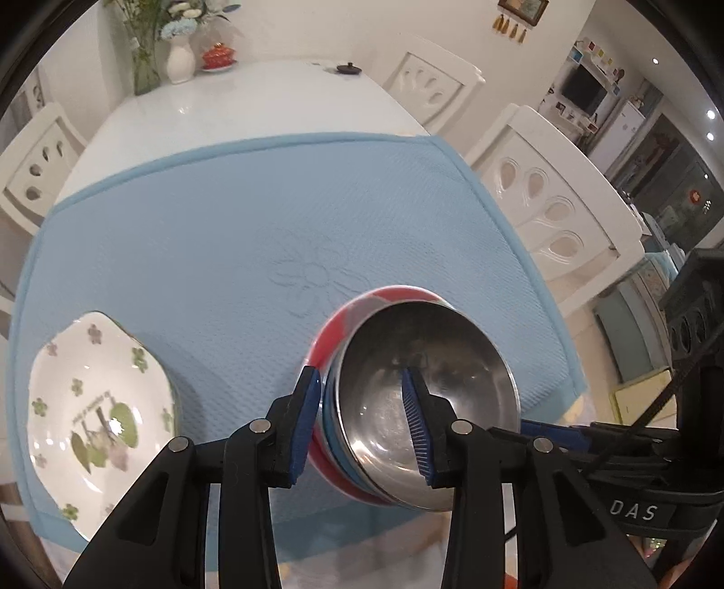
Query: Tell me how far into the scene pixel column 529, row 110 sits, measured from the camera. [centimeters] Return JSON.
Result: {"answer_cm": 33.6}
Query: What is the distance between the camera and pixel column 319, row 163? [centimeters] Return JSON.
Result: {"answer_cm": 33.7}
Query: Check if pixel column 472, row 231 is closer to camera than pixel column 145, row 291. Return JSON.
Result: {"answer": false}
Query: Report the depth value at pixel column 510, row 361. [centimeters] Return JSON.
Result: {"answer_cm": 25.6}
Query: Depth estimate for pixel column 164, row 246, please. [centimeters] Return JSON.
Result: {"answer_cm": 23.8}
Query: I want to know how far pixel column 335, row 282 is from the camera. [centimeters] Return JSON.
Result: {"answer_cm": 26.0}
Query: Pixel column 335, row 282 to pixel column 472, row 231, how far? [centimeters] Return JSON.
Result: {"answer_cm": 19.7}
